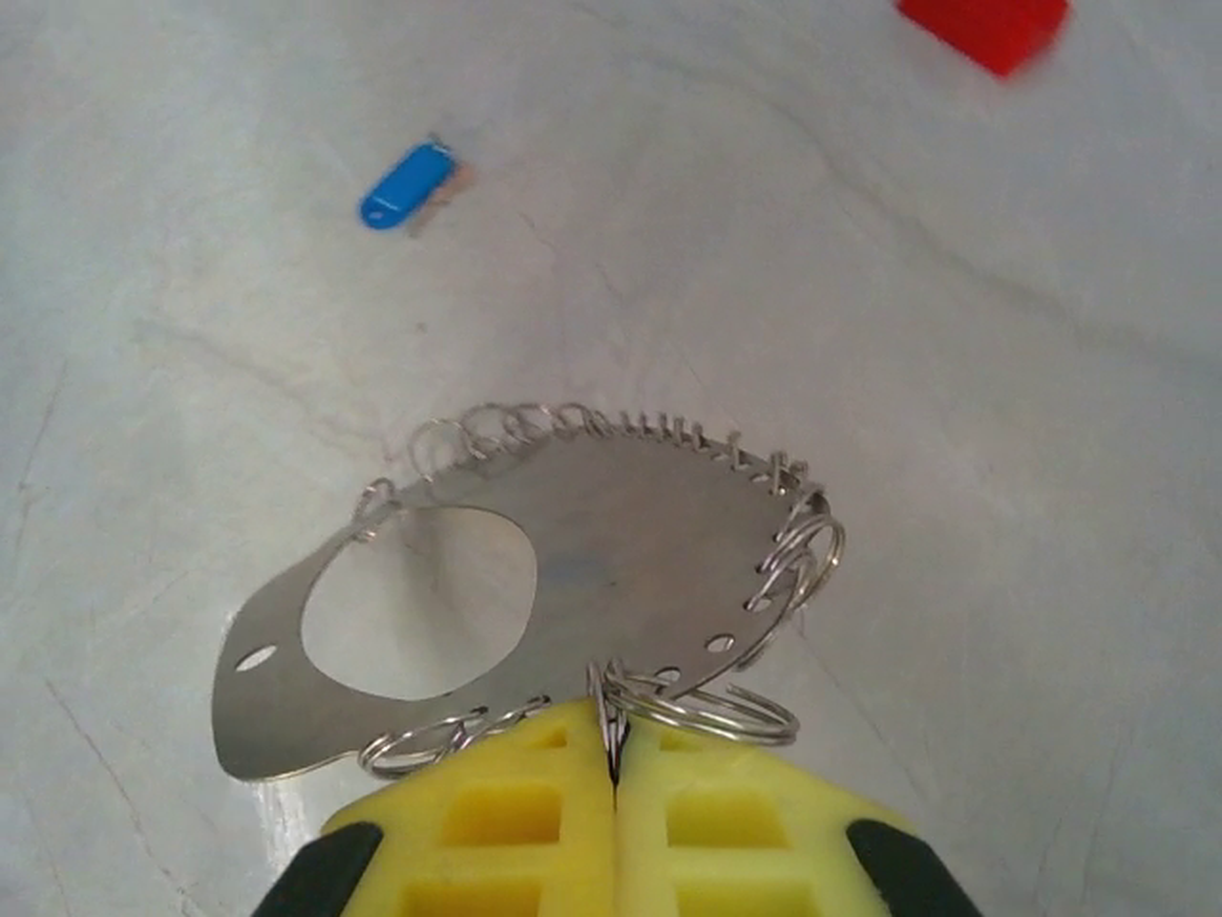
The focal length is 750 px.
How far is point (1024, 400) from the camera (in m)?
0.25
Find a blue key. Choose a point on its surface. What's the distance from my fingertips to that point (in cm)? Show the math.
Where the fingertips would meet: pixel (614, 744), depth ≈ 9.3 cm
Blue key: pixel (430, 163), depth ≈ 31.0 cm
Forward = object depth - fingertip depth = 31.0 - 9.3 = 21.7 cm
Right of the fingertips ≈ -7.3 cm
Down from the fingertips ≈ -15.8 cm
Straight-line distance = sqrt(forward^2 + right^2 + down^2) = sqrt(21.7^2 + (-7.3)^2 + (-15.8)^2) = 27.8 cm
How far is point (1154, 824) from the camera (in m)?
0.20
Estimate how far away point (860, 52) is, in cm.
32.8
